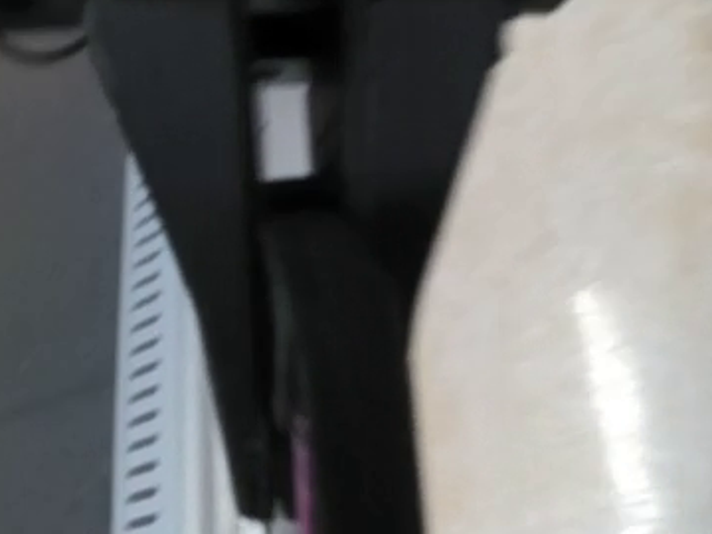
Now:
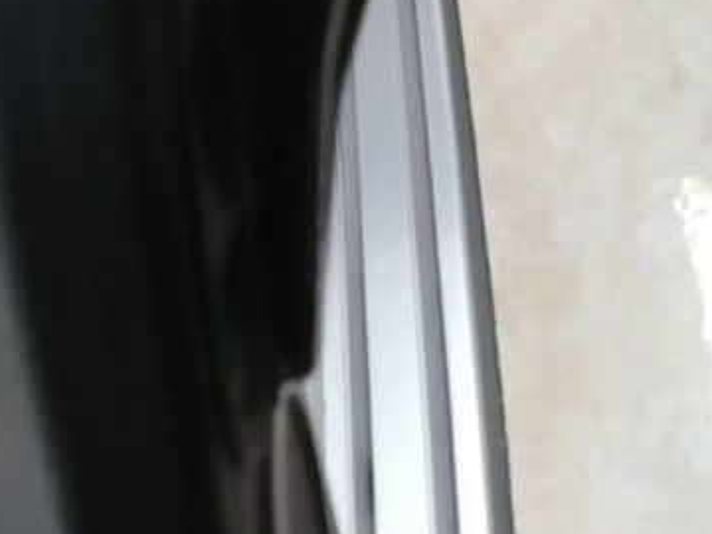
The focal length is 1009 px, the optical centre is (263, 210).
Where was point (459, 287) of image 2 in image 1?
hidden
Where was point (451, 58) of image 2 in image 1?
hidden
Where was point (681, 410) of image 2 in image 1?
[548, 521]
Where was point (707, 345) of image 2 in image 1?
[569, 466]
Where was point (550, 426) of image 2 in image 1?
[439, 533]
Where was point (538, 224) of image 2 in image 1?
[430, 359]
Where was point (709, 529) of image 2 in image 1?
out of view
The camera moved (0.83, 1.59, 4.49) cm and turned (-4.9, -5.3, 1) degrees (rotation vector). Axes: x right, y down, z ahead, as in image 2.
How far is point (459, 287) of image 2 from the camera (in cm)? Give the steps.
In image 1: hidden, so can't triangulate
Estimated depth ≈ 29.5 cm
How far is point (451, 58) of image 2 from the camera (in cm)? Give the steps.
In image 1: hidden, so can't triangulate
Estimated depth ≈ 33.0 cm
